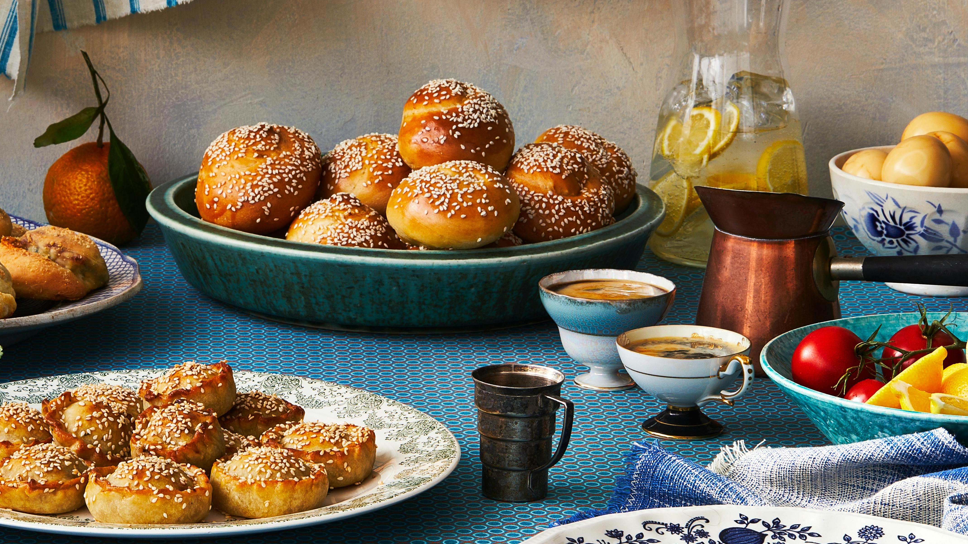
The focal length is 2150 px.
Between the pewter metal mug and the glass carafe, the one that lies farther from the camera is the glass carafe.
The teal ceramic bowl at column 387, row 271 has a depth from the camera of 128 centimeters.
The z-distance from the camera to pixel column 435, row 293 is 129 centimeters.
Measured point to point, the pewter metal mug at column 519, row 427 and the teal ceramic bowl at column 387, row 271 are 25 centimeters apart.
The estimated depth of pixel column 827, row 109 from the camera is 165 centimeters.
